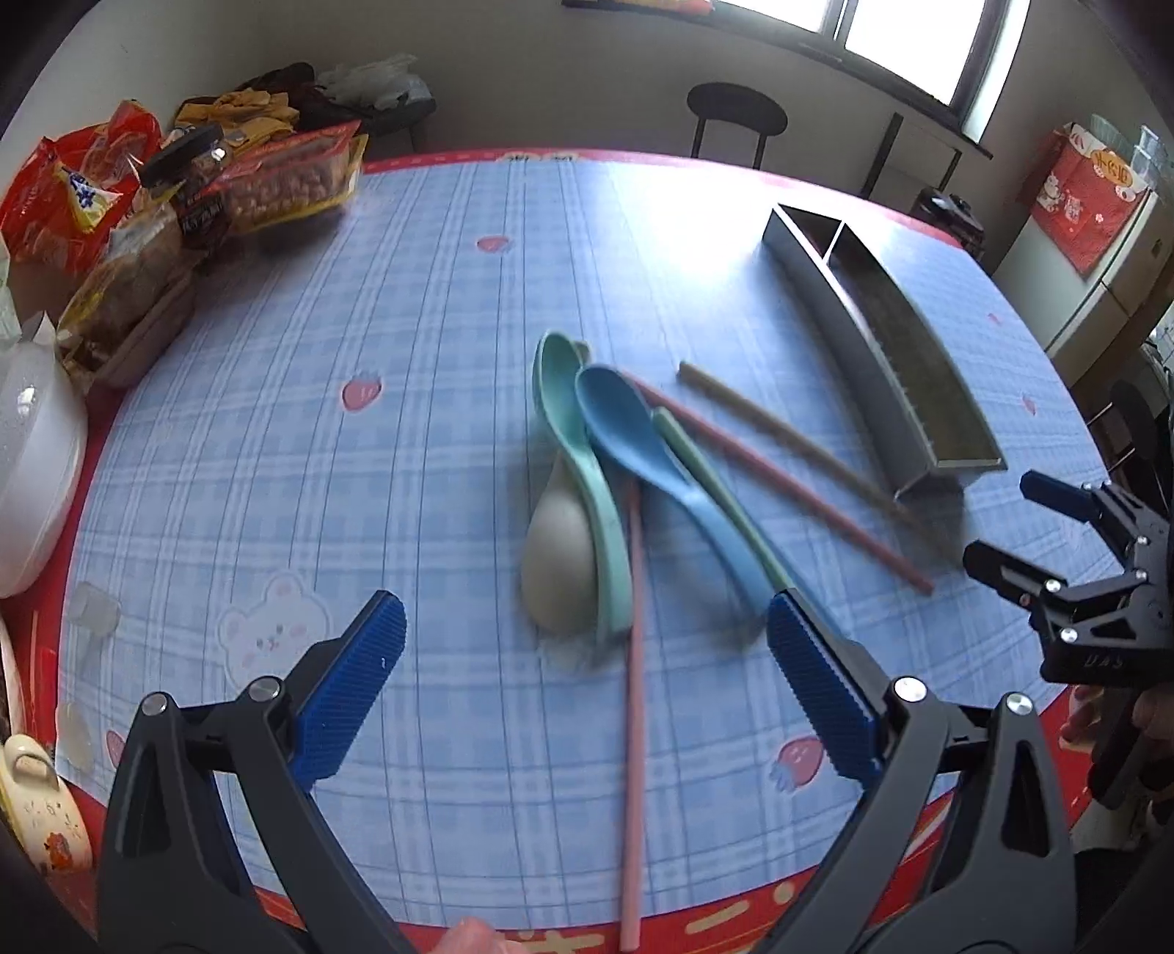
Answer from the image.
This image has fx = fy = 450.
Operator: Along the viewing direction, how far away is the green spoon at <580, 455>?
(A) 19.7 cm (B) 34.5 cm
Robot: (A)
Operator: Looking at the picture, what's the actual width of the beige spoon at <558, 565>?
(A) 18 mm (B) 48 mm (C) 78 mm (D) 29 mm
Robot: (D)
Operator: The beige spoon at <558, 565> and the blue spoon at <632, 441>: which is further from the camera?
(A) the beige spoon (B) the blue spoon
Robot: (B)
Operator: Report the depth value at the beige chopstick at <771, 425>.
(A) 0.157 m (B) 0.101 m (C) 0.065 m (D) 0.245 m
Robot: (D)
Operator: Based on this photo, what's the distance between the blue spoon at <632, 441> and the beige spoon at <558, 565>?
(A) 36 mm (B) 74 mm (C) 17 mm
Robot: (B)
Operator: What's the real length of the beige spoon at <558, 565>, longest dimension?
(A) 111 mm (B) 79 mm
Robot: (B)
